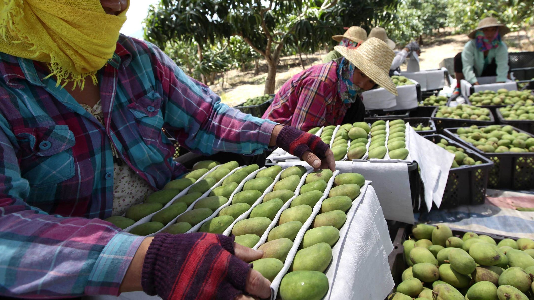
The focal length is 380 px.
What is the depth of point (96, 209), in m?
0.958
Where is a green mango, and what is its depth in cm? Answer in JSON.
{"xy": [302, 289], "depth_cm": 69.8}
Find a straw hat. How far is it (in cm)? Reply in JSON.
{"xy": [372, 61], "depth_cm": 161.9}
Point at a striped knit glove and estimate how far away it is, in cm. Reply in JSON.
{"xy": [300, 143], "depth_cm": 111.8}
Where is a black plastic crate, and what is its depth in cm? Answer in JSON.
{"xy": [523, 166], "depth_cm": 163.8}
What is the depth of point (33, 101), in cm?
85.9
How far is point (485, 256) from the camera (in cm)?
104.9
